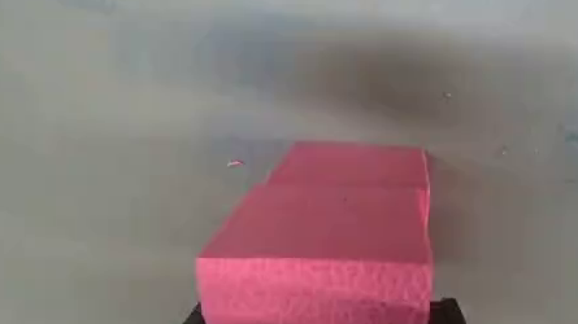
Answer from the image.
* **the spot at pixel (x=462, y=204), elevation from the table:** 0 millimeters
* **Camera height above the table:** 234 millimeters
